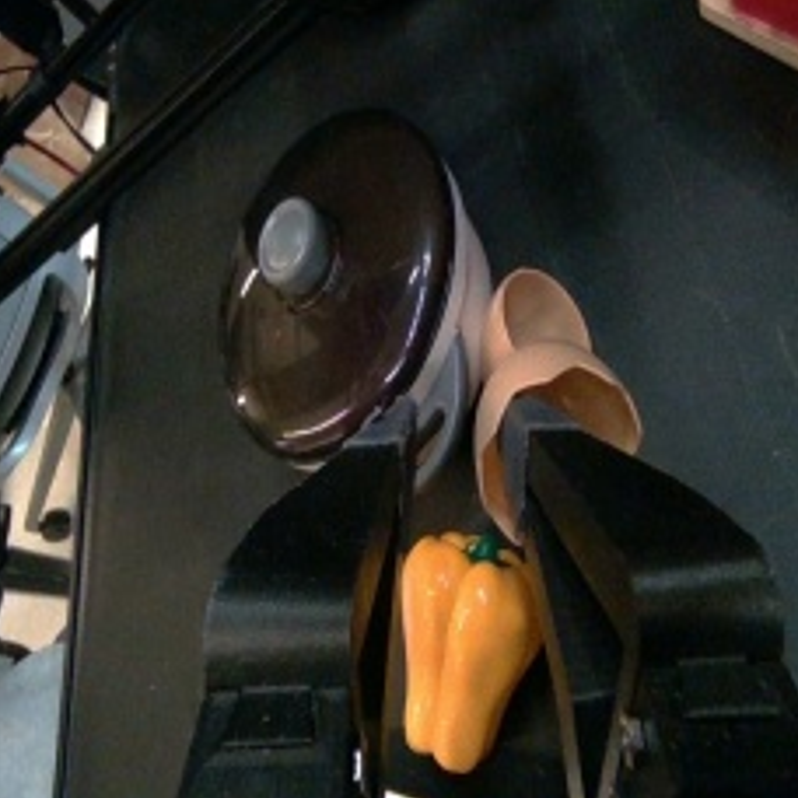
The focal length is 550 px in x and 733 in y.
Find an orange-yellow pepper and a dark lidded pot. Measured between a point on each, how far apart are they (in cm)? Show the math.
Orange-yellow pepper: pixel (470, 642), depth ≈ 17.8 cm
Dark lidded pot: pixel (334, 320), depth ≈ 20.1 cm
Gap in the image plane ≈ 9.3 cm
Depth gap = 20.1 - 17.8 = 2.3 cm
Distance = √(gap in the image plane² + depth gap²) = √(9.3² + 2.3²) = 9.6 cm
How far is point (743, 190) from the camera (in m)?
0.217
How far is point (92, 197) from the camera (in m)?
0.447
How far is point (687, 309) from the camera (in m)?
0.214
